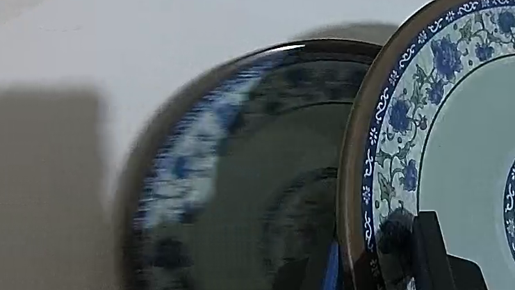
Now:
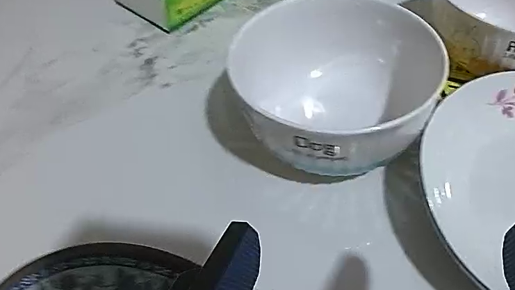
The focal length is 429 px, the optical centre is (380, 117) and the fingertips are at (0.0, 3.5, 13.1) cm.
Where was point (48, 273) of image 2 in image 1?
[274, 66]
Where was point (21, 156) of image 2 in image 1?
out of view
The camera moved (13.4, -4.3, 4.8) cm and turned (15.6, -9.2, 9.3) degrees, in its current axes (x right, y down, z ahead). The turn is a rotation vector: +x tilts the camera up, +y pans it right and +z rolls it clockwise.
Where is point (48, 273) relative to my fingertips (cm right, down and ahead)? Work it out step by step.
In image 1: (274, 66)
Lens distortion: too large to triangulate
Depth by eye ≈ 14.7 cm
Right of the camera ≈ -15.7 cm
Down from the camera ≈ 7.4 cm
Offset = (right, down, depth) − fingertips = (-15.7, 7.4, 14.7) − (0.0, 3.5, 13.1) = (-15.7, 3.9, 1.6) cm
Between the fingers? no
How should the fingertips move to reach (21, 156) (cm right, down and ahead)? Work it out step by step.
In image 1: out of view, so can't triangulate
Depth by eye ≈ 21.7 cm
Right of the camera ≈ -24.7 cm
Down from the camera ≈ 2.7 cm
Offset = (right, down, depth) − fingertips = (-24.7, 2.7, 21.7) − (0.0, 3.5, 13.1) = (-24.7, -0.8, 8.6) cm
Between the fingers? no
